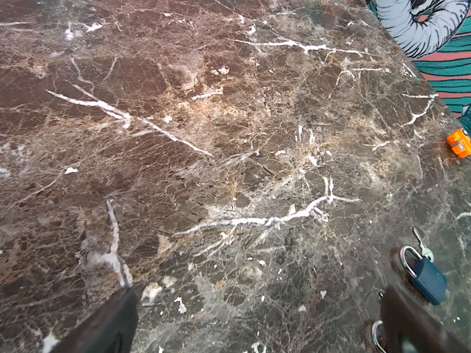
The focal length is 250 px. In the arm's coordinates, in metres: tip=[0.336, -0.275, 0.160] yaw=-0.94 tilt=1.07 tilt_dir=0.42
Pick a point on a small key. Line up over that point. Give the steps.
Small key: pixel (426, 251)
Going straight down, the gripper lands at: (191, 316)
Offset right in the picture ≈ 0.289 m
Offset up in the picture ≈ 0.069 m
Picture right, in the arm's axes = (cos(yaw), sin(yaw)) = (cos(-0.94), sin(-0.94)) = (0.590, -0.808)
Picture up, in the arm's axes = (-sin(yaw), cos(yaw)) = (0.808, 0.590)
Move = offset right × picture right + offset up × picture up = 0.289 × (0.590, -0.808) + 0.069 × (0.808, 0.590) = (0.226, -0.193) m
Target = tip + move = (0.336, -0.275) + (0.226, -0.193) = (0.562, -0.468) m
Distance to move = √(0.226² + (-0.193)²) = 0.297 m
Lined up before moving (within 0.02 m)? 0.297 ≥ 0.02, so no
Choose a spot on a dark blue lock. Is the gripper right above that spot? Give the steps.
Dark blue lock: pixel (428, 280)
Going straight down, the gripper lands at: (191, 316)
Offset right in the picture ≈ 0.262 m
Offset up in the picture ≈ 0.034 m
Picture right, in the arm's axes = (cos(yaw), sin(yaw)) = (cos(-0.94), sin(-0.94)) = (0.590, -0.808)
Picture up, in the arm's axes = (-sin(yaw), cos(yaw)) = (0.808, 0.590)
Move = offset right × picture right + offset up × picture up = 0.262 × (0.590, -0.808) + 0.034 × (0.808, 0.590) = (0.182, -0.192) m
Target = tip + move = (0.336, -0.275) + (0.182, -0.192) = (0.518, -0.467) m
Distance to move = √(0.182² + (-0.192)²) = 0.265 m
Lined up (within 0.02 m)? 0.265 ≥ 0.02, so no
